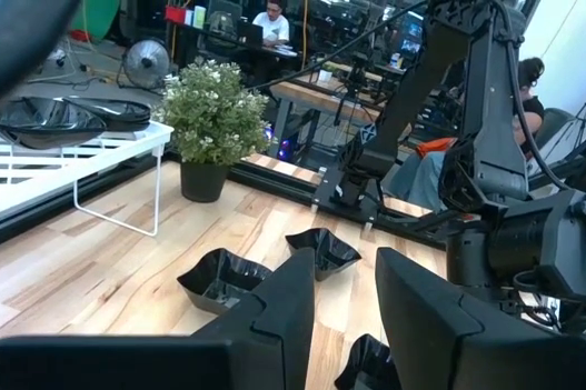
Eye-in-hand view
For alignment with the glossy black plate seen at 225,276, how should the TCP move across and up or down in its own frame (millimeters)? It's 120 mm left and 177 mm down in the gripper's frame.
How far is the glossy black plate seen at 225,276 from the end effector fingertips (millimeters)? I'd put it at 356 mm.
